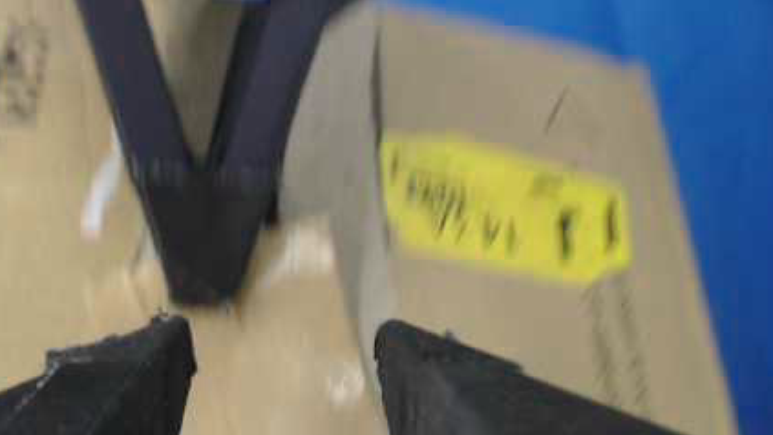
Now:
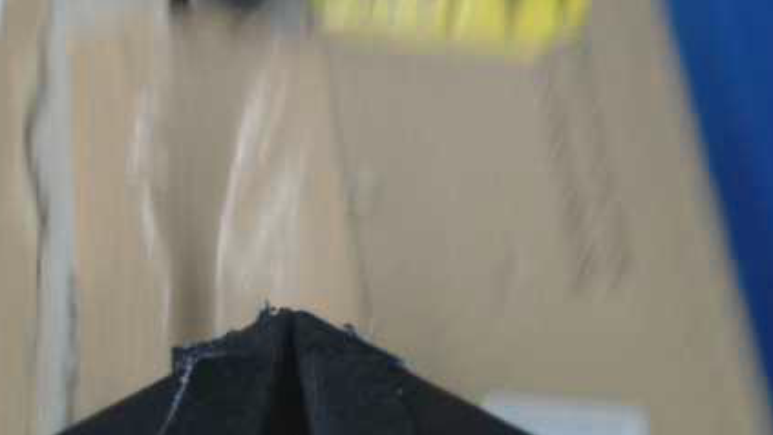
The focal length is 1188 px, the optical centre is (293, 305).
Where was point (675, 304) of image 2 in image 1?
out of view
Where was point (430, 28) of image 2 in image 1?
[488, 266]
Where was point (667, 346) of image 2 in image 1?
out of view
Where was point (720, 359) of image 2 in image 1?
out of view
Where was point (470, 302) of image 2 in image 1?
out of view
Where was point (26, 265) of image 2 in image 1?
out of view
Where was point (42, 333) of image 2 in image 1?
out of view
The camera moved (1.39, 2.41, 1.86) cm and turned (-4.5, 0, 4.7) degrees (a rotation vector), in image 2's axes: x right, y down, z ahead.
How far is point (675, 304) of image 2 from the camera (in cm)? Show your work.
In image 1: out of view, so can't triangulate
Estimated depth: about 22.7 cm
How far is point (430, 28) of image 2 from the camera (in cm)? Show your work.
In image 1: (488, 266)
Lens distortion: small
Without the rotation = (488, 266) rotated by (4.5, 0, -4.7) degrees = (481, 156)
Disparity in y = 156 - 28 = 128 px
Pixels from centre = 156 - 305 = -149 px
Depth = (focal length * move down - pixels from centre * move ahead) / disparity = (1188 * 2.41 - (-149) * 1.86) / 128 = (2863.08 - (-277.14)) / 128 = 3140.22 / 128 = 24.5 cm
